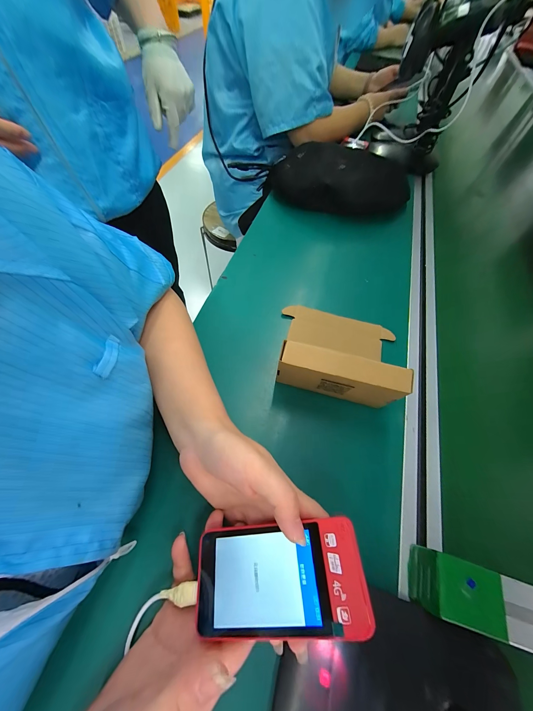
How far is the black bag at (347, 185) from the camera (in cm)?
48.5
